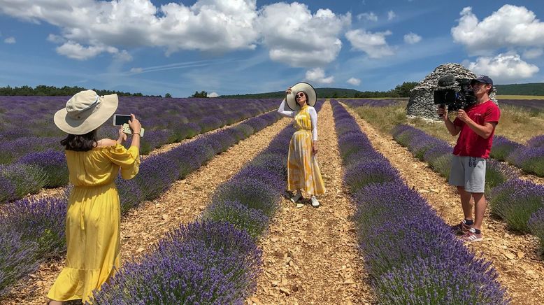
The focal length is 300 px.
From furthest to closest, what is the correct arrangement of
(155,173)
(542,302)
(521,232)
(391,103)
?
(391,103)
(155,173)
(521,232)
(542,302)

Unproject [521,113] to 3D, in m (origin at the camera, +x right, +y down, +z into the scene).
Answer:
(11.52, -1.79, 13.65)

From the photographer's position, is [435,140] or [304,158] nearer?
[304,158]

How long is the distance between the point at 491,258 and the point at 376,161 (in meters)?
2.38

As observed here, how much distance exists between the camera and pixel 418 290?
1858mm

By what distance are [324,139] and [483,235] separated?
7399 millimetres

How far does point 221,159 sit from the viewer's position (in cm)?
766

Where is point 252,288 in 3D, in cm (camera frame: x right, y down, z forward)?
(-16, 110, 239)

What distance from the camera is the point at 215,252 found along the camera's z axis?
206cm

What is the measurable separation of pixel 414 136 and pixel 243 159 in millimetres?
5342

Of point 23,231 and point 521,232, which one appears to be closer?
point 23,231

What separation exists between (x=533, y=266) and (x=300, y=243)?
2204 millimetres

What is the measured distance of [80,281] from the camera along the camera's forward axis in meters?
1.94

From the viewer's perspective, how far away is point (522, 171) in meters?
6.08

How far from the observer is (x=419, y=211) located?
9.94ft

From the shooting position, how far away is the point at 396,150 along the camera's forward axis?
877cm

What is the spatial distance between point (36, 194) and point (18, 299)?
2.72 metres

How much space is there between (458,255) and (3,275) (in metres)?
3.20

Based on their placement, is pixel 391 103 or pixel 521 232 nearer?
pixel 521 232

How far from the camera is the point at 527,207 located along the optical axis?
340 centimetres

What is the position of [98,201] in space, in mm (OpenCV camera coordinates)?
(-1134, 318, 1936)

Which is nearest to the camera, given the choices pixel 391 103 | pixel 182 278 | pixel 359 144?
pixel 182 278

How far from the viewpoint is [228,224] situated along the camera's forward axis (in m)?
2.71
